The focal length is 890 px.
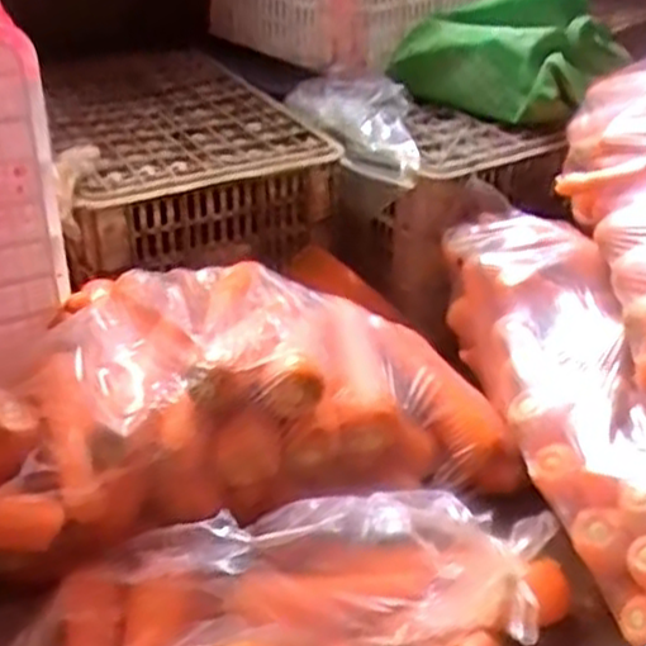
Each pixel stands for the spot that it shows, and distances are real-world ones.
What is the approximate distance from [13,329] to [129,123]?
28.3 centimetres

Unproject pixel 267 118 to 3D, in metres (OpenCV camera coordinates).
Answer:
(-0.066, -0.244, 1.056)

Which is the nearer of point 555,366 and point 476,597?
point 476,597

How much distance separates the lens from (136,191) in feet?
3.01

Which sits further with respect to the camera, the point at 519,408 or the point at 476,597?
the point at 519,408

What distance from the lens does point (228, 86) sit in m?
1.11

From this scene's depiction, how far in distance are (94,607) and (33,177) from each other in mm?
367

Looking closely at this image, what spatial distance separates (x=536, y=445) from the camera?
824 millimetres

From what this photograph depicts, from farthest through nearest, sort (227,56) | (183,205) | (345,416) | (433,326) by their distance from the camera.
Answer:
(227,56), (433,326), (183,205), (345,416)

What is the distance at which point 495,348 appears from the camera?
934 millimetres

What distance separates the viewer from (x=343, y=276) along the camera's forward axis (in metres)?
1.03

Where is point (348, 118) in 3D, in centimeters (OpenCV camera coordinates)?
(3.0, -24.0, 103.6)

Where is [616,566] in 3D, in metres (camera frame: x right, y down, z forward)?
(0.249, 0.207, 0.753)

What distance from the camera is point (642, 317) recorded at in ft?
2.64

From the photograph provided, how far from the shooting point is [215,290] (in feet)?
2.93

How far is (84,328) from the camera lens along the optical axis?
82.3 centimetres

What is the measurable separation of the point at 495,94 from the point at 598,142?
18.1 cm

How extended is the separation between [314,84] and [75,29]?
29.0 centimetres

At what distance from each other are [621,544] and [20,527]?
498mm

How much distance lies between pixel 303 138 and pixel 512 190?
260 mm

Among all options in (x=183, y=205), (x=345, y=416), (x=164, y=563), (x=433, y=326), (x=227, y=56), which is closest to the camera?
(x=164, y=563)

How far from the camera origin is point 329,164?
1.01 meters

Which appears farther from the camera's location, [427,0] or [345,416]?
[427,0]
